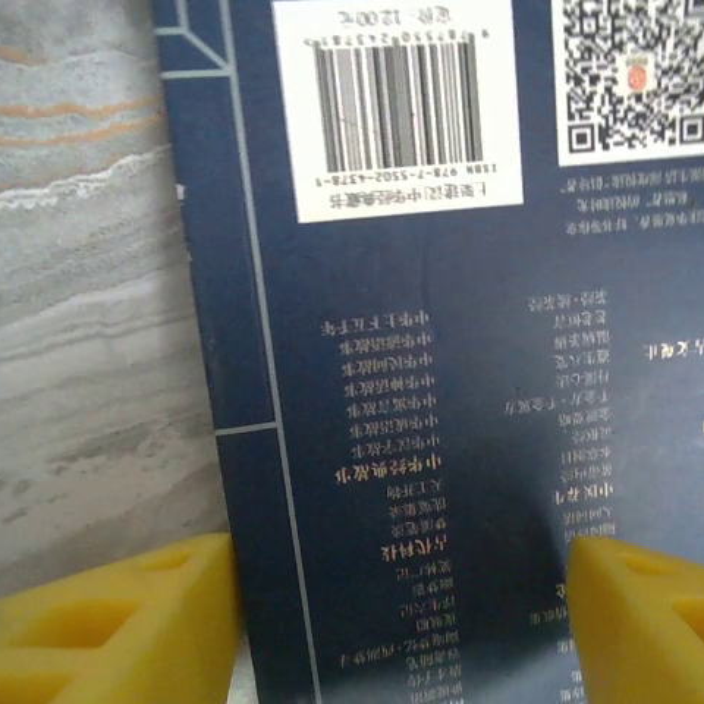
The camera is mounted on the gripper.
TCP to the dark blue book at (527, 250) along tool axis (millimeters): 16
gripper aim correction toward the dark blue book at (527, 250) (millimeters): 18 right, 48 up
